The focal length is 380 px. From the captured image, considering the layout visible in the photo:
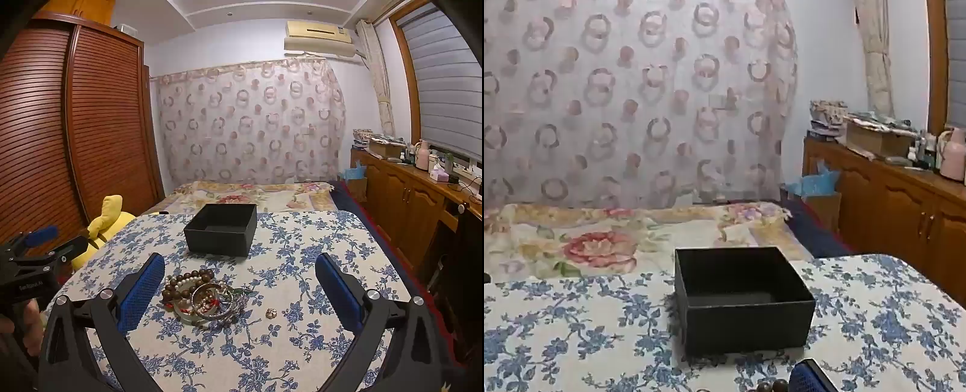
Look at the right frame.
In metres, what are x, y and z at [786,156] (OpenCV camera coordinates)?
(0.415, -0.265, 2.497)

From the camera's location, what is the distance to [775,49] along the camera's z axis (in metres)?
2.267

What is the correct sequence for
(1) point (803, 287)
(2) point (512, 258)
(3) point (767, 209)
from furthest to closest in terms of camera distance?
(3) point (767, 209)
(2) point (512, 258)
(1) point (803, 287)

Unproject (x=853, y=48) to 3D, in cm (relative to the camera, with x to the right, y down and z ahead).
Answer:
(94.9, -104.8, 243.1)

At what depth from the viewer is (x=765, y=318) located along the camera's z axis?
1.128 feet

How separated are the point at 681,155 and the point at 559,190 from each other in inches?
29.91

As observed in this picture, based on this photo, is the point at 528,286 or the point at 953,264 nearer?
the point at 528,286

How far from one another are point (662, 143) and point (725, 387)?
201.8 cm

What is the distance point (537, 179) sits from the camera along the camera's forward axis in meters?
2.028

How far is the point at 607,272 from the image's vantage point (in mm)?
1045

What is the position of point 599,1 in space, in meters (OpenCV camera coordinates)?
(-0.643, -1.150, 1.899)

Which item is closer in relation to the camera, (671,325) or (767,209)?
(671,325)

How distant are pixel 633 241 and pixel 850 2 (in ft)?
7.466

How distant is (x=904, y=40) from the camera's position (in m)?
2.010

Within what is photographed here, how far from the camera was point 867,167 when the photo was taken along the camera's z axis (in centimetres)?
191.6

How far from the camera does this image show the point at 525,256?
3.530 ft

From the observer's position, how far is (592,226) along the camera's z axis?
1.378 m

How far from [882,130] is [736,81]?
0.923 metres

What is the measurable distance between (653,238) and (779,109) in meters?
1.413

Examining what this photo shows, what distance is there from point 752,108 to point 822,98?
546mm

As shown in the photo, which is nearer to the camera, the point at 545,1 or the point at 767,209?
the point at 767,209

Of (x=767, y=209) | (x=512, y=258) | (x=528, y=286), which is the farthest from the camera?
(x=767, y=209)

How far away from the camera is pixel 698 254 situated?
17.64 inches
